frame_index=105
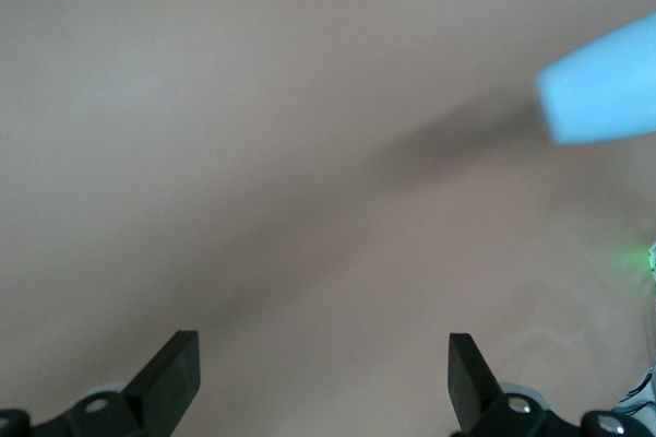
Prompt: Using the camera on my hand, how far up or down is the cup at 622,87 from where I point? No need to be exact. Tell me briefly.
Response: Approximately 11 centimetres up.

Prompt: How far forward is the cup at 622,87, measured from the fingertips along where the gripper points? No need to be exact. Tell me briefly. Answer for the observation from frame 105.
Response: Something like 13 centimetres.

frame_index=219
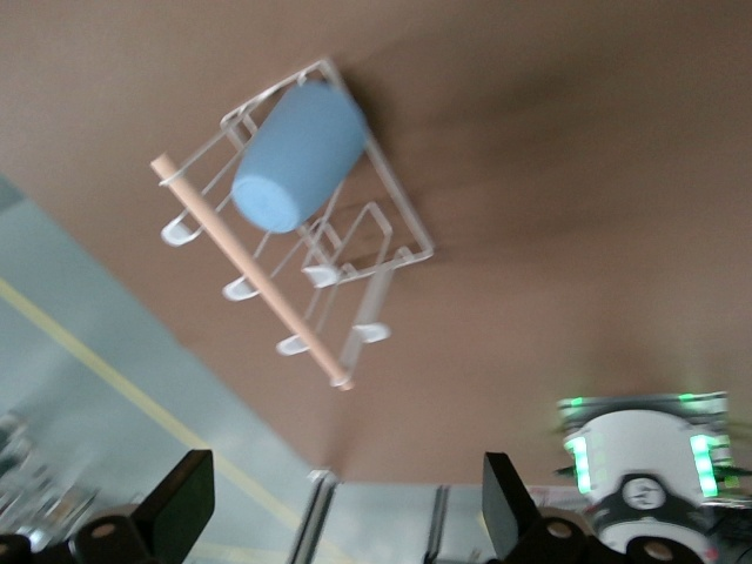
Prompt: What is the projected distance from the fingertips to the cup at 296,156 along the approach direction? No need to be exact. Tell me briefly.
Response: Close to 18 centimetres.

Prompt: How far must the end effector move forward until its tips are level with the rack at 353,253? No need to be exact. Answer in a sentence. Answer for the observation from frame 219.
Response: I'd say 39 centimetres.

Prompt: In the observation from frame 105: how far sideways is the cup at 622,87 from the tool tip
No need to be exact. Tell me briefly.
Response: Roughly 19 centimetres to the right for the cup at 622,87.

